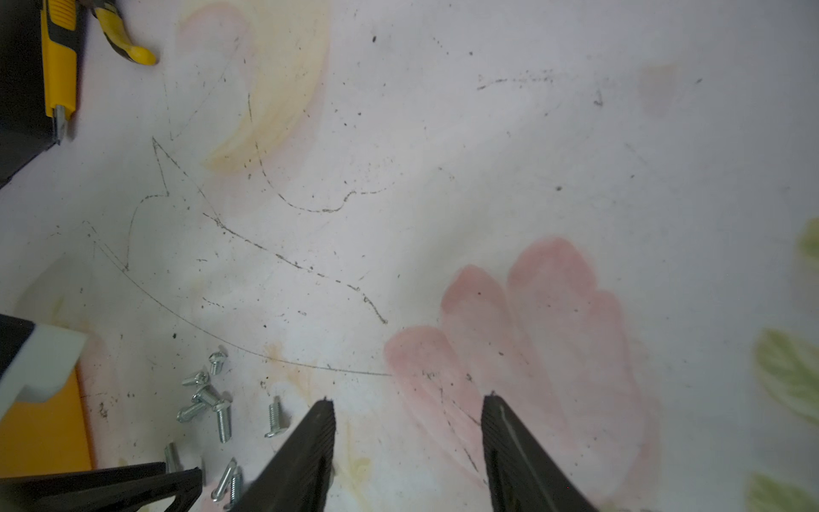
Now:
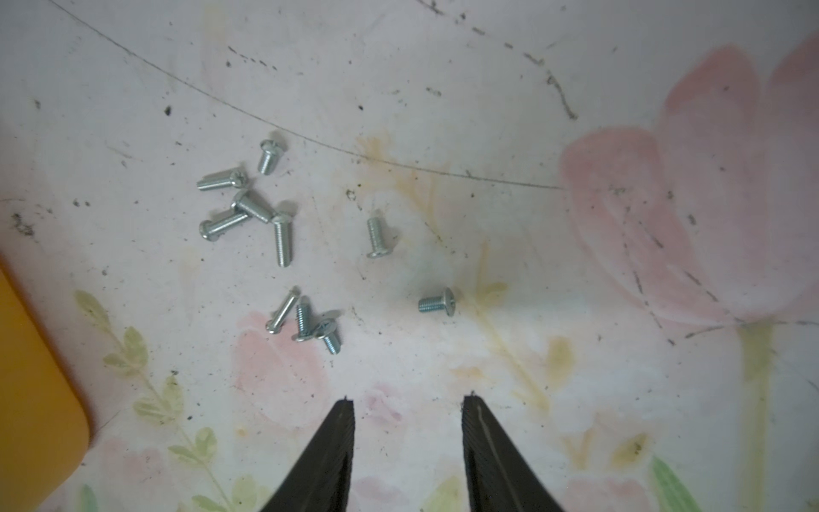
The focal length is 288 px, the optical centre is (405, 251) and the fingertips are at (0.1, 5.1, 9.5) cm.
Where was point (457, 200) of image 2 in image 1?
[325, 386]
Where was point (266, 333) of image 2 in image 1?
[213, 501]
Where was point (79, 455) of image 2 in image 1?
out of view
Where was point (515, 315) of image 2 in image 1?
[381, 490]
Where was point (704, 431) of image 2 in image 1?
out of view
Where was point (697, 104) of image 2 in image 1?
[463, 306]
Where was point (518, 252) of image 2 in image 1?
[372, 430]
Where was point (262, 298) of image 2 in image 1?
[215, 466]
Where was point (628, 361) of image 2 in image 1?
out of view
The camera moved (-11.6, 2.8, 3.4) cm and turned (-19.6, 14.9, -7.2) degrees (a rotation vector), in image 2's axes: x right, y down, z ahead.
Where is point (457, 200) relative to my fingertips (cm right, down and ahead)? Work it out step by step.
Same point in image 1: (325, 386)
Lens distortion: small
With the camera's turn undone = (325, 386) rotated by (19.6, -14.9, 7.2) degrees = (236, 271)
Shift in x = 236 - 457 = -221 px
Pixels from centre = 236 - 405 = -169 px
Depth = (focal length · move right - pixels from centre · move ahead) / shift = (288 · (-11.6) - (-169) · 3.4) / (-221) = (-3340.8 - (-574.6)) / (-221) = -2766.2 / (-221) = 12.5 cm
Right of the camera = (x - centre x) · depth / focal length = (457 - 405) · 12.5 / 288 = 2.3 cm
Down from the camera = (y - centre y) · depth / focal length = (200 - 251) · 12.5 / 288 = -2.2 cm
From the fingertips = (right, down, depth) - fingertips = (2.3, -2.2, 12.5) - (0.1, 5.1, 9.5) = (2.2, -7.3, 3.0) cm
If I closed now, would that point be between the fingertips? no
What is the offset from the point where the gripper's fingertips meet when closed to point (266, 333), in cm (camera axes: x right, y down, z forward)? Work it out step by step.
Same point in image 1: (213, 501)
Lens distortion: small
With the camera's turn undone = (213, 501) rotated by (19.6, -14.9, 7.2) degrees = (113, 370)
Shift in x = 113 - 266 = -153 px
Pixels from centre = 113 - 405 = -292 px
Depth = (focal length · move right - pixels from centre · move ahead) / shift = (288 · (-11.6) - (-292) · 3.4) / (-153) = (-3340.8 - (-992.8)) / (-153) = -2348 / (-153) = 15.3 cm
Right of the camera ≈ -7.4 cm
Down from the camera ≈ 4.1 cm
From the fingertips = (right, down, depth) - fingertips = (-7.4, 4.1, 15.3) - (0.1, 5.1, 9.5) = (-7.5, -1.0, 5.8) cm
If I closed now, would that point be between the fingertips? no
